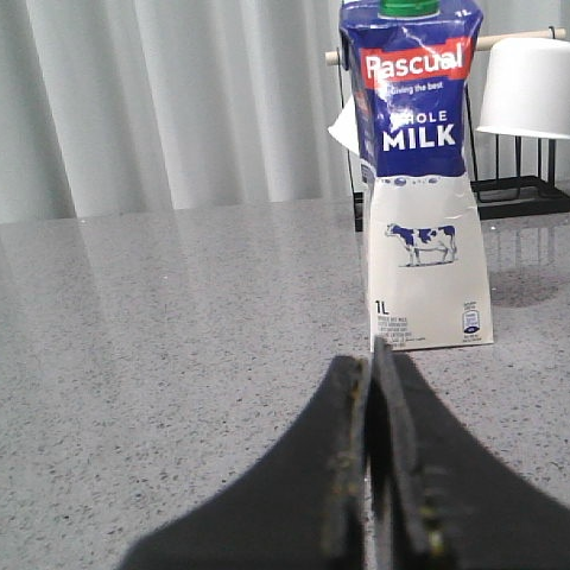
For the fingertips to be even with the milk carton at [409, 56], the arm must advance 211 mm.
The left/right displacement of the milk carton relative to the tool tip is 23 mm right.
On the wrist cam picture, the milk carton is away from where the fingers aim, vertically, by 65 mm up.
